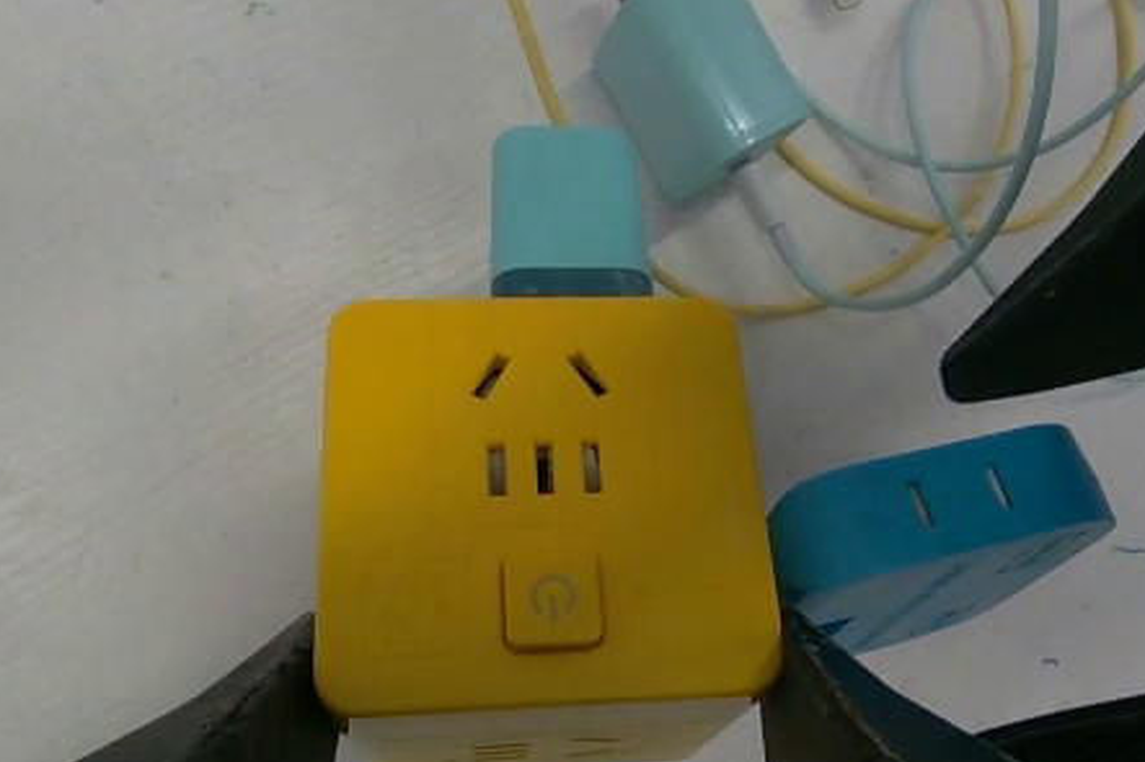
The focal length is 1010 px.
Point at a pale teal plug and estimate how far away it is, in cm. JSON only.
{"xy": [562, 205], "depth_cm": 16.9}
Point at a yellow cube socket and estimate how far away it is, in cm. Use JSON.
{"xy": [544, 515], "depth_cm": 13.2}
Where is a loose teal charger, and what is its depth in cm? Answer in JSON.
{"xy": [691, 76], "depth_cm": 21.8}
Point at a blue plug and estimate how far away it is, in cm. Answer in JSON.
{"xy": [936, 528], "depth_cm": 13.9}
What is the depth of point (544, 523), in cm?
13.1
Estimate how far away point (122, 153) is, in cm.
22.0
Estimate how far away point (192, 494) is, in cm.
22.1
